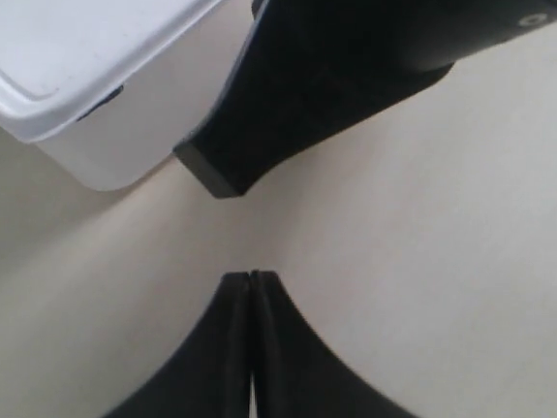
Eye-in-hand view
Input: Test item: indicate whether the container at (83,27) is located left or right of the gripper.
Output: left
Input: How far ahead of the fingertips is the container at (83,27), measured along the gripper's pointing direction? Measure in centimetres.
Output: roughly 11.3 centimetres
